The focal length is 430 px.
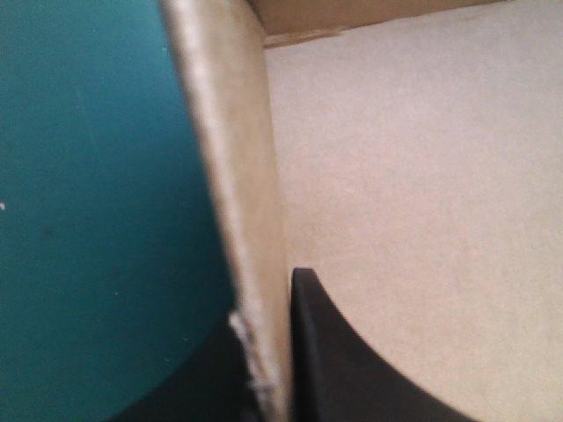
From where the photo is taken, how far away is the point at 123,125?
18.5 centimetres

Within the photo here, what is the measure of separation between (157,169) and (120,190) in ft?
0.060

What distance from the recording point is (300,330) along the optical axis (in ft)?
0.297

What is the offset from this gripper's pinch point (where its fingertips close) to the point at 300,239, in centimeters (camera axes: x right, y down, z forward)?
(0.8, -1.0, 7.0)

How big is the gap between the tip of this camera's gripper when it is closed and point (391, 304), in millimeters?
89

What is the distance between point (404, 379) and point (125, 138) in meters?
0.153

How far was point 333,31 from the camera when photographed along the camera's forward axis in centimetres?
17.9

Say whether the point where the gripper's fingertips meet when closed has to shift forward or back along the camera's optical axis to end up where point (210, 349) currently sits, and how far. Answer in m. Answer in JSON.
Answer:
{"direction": "back", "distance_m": 0.041}

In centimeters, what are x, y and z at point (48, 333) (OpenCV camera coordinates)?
(-10.4, 6.6, 20.0)

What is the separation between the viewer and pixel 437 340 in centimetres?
19.4

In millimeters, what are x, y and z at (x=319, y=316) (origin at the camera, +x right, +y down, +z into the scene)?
(9, 27, 91)

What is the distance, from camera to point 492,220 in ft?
0.621

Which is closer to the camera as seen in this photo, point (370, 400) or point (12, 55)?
point (370, 400)

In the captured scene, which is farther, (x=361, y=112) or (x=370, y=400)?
(x=361, y=112)

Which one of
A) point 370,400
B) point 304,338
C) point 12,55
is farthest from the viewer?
point 12,55

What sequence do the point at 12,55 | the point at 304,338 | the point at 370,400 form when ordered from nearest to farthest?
the point at 370,400 → the point at 304,338 → the point at 12,55

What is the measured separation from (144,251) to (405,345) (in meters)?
0.123

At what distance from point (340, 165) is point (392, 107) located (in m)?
0.032

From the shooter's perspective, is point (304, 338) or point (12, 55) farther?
point (12, 55)

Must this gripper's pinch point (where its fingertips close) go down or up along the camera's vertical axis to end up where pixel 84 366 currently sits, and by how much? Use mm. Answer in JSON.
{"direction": "down", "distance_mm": 50}

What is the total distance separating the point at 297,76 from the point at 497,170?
94mm

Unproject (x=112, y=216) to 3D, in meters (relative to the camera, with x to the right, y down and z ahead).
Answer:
(-0.073, 0.012, 0.191)

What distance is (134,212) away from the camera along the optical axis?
19.1 cm

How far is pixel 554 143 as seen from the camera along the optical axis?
186 mm

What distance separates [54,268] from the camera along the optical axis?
0.194m

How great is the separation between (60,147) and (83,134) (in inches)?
0.44

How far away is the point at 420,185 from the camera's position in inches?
7.36
